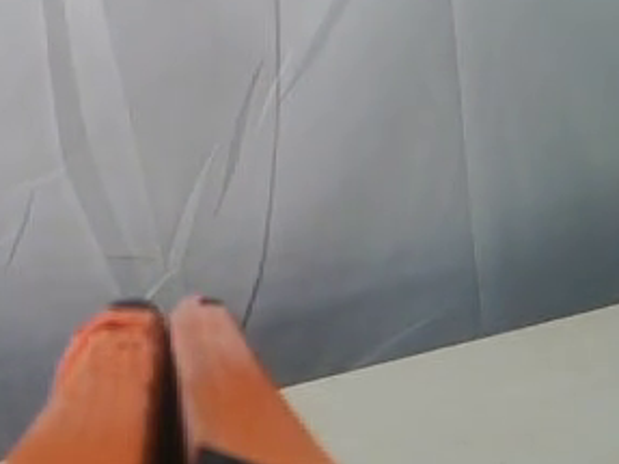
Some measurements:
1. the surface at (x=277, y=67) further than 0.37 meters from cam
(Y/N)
Y
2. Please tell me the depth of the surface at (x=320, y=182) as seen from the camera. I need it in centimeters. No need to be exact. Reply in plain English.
Measured from the camera, the surface at (x=320, y=182) is 86 centimeters away.
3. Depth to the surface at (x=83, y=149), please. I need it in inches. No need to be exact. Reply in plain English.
In this image, the depth of the surface at (x=83, y=149) is roughly 31 inches.
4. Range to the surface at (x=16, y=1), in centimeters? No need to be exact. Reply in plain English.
The camera sees the surface at (x=16, y=1) at a depth of 72 centimeters.
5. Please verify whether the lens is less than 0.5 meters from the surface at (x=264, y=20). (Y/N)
N
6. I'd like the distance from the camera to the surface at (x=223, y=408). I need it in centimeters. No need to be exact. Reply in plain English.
The distance between the lens and the surface at (x=223, y=408) is 9 centimeters.
